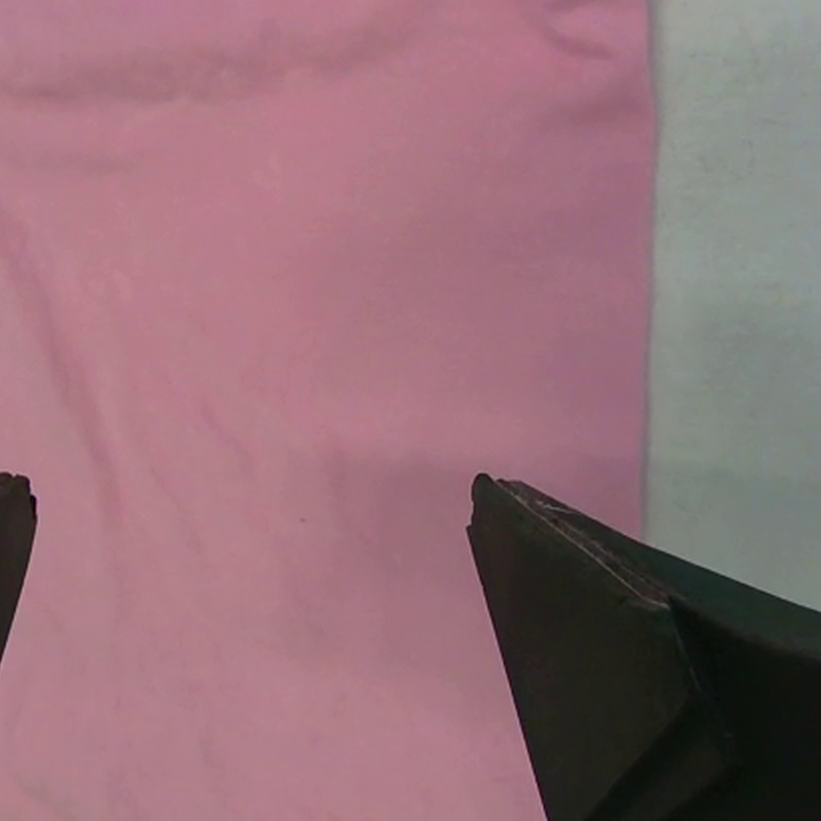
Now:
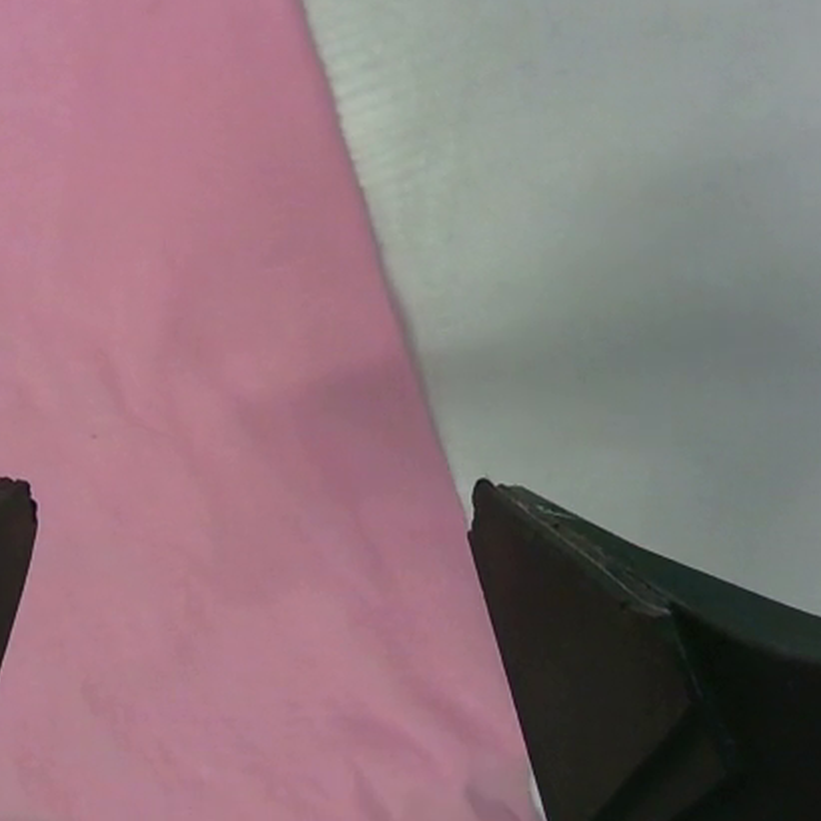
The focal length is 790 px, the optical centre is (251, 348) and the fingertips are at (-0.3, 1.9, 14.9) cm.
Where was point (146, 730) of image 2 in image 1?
[249, 794]
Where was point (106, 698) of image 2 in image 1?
[221, 752]
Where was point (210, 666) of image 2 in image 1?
[333, 756]
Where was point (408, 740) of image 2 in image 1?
out of view
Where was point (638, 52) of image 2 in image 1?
out of view
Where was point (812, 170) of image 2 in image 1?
out of view
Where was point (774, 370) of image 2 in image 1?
out of view
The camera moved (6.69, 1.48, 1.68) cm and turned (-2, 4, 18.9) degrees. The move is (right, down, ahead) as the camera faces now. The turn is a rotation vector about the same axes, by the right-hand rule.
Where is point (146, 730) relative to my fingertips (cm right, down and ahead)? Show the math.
In image 1: (249, 794)
Lens distortion: small
Without the rotation = (249, 794) rotated by (2, -4, -18.9) degrees = (332, 743)
Parallax in x = 332 - 146 = 186 px
Pixels from centre = 332 - 251 = 81 px
Depth = (focal length · move right - pixels from centre · move ahead) / parallax = (790 · 6.69 - 81 · 1.68) / 186 = (5285.1 - 136.08) / 186 = 5149.02 / 186 = 27.7 cm
Right of the camera = (x - centre x) · depth / focal length = (146 - 251) · 27.7 / 790 = -3.7 cm
Down from the camera = (y - centre y) · depth / focal length = (730 - 348) · 27.7 / 790 = 13.4 cm
From the fingertips = (right, down, depth) - fingertips = (-3.7, 13.4, 27.7) - (-0.3, 1.9, 14.9) = (-3.4, 11.5, 12.8) cm
Between the fingers? no
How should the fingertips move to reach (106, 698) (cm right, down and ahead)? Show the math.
In image 1: (221, 752)
Lens distortion: small
Without the rotation = (221, 752) rotated by (2, -4, -18.9) degrees = (294, 715)
Parallax in x = 294 - 106 = 188 px
Pixels from centre = 294 - 251 = 43 px
Depth = (focal length · move right - pixels from centre · move ahead) / parallax = (790 · 6.69 - 43 · 1.68) / 188 = (5285.1 - 72.24) / 188 = 5212.86 / 188 = 27.7 cm
Right of the camera = (x - centre x) · depth / focal length = (106 - 251) · 27.7 / 790 = -5.1 cm
Down from the camera = (y - centre y) · depth / focal length = (698 - 348) · 27.7 / 790 = 12.3 cm
From the fingertips = (right, down, depth) - fingertips = (-5.1, 12.3, 27.7) - (-0.3, 1.9, 14.9) = (-4.8, 10.4, 12.8) cm
Between the fingers? no
